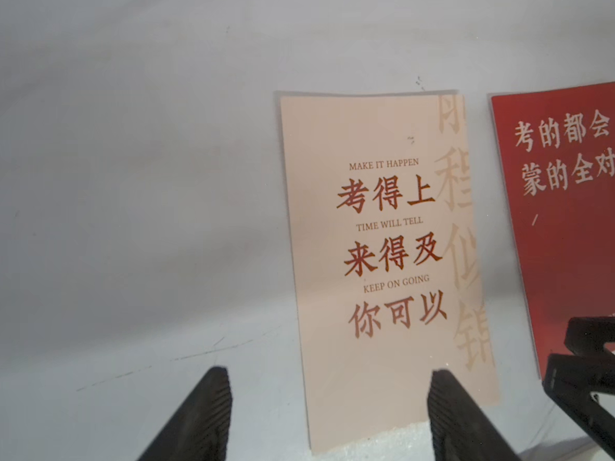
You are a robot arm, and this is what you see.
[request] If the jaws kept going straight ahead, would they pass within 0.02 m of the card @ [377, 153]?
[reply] No.
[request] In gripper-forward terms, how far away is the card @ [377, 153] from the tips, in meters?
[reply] ~0.09 m.
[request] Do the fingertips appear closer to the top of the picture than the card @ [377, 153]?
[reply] No.
